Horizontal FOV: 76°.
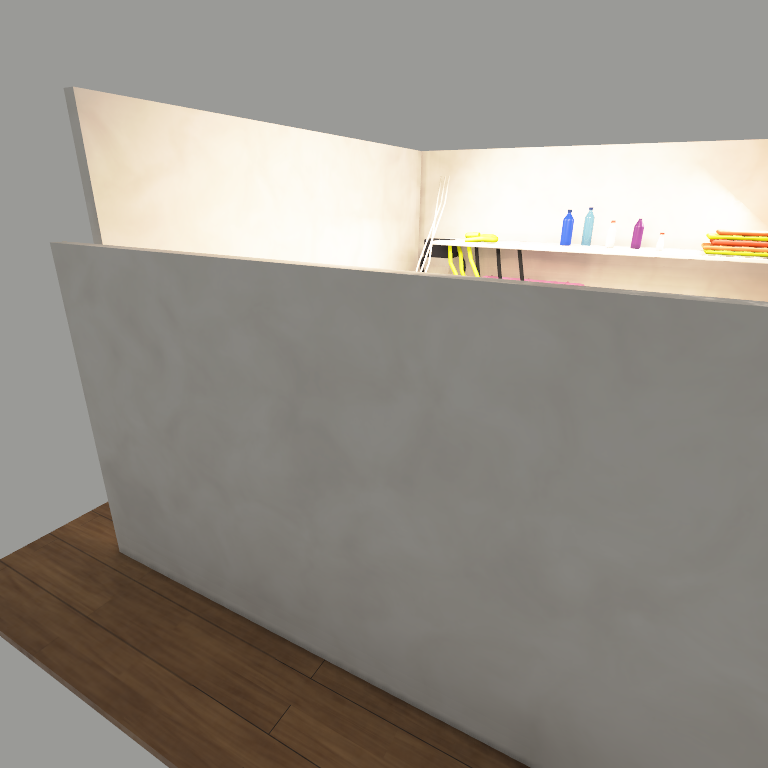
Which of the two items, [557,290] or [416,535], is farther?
[416,535]

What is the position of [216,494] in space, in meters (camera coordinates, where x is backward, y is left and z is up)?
(-2.301, 0.783, -0.517)

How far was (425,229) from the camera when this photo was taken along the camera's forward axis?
17.471 ft

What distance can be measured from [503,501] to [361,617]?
0.926 m

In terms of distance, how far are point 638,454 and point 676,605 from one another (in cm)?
47.0

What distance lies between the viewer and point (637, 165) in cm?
422.8

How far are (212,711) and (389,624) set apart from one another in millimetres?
839

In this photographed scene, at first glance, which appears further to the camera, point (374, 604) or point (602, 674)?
point (374, 604)

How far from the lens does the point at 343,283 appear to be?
159.8 cm

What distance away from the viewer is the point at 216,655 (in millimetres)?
2307

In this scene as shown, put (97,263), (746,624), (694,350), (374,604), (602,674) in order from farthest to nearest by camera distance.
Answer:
(97,263) → (374,604) → (602,674) → (746,624) → (694,350)

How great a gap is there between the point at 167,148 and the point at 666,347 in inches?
100.63

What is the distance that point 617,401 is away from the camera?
1.298 meters

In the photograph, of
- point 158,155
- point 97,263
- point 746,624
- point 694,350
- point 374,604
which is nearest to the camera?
point 694,350

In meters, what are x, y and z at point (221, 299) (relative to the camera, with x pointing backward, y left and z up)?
(-1.889, 0.624, 0.324)

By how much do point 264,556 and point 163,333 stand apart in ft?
3.607

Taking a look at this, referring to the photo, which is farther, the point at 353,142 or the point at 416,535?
the point at 353,142

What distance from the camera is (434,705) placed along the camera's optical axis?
2021 millimetres

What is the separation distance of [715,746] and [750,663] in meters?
0.344

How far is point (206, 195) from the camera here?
2846 millimetres

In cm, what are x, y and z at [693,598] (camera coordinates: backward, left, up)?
(-136.3, -85.7, -59.4)

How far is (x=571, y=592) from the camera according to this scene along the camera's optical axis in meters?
1.544

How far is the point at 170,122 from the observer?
2.566m
